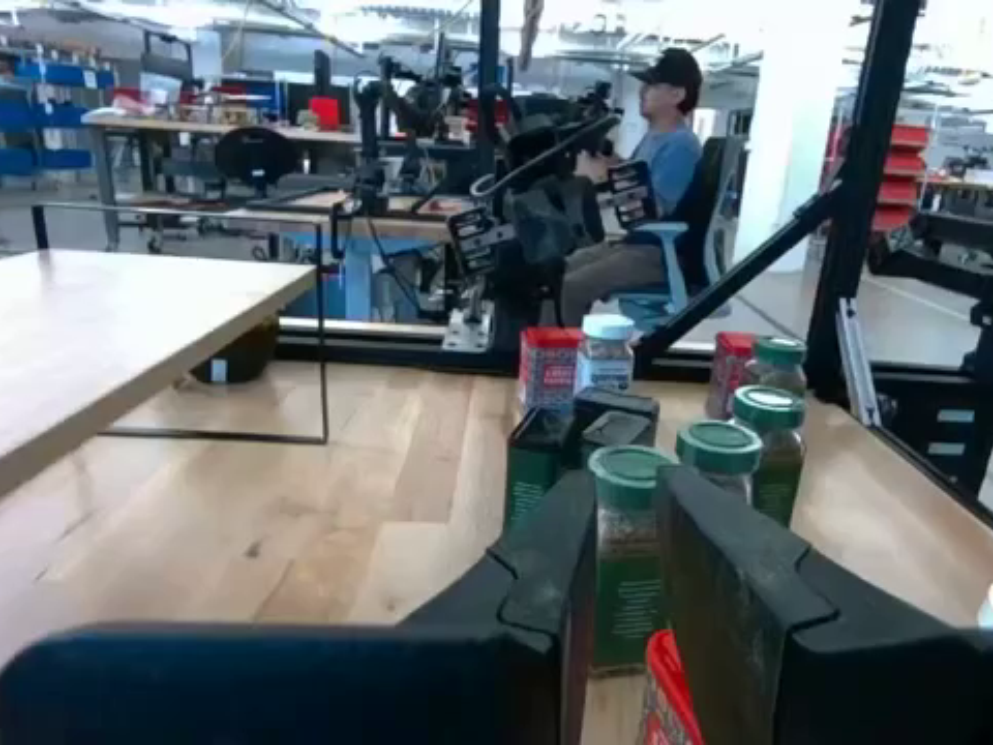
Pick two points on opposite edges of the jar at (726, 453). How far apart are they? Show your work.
Real span ≈ 4.2 cm
Opposite edges: (681, 428), (753, 468)
Span in pixels = √((753 - 681)² + (468 - 428)²) = 82 px
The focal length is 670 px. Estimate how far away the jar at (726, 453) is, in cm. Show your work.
Depth = focal length · real span / span in pixels = 670 · 4.2 / 82 = 34.3 cm
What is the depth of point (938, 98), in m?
4.006
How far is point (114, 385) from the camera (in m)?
0.257
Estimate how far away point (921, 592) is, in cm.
42.2
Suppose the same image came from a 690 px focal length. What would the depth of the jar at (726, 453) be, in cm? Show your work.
Depth = focal length · real span / span in pixels = 690 · 4.2 / 82 = 35.3 cm
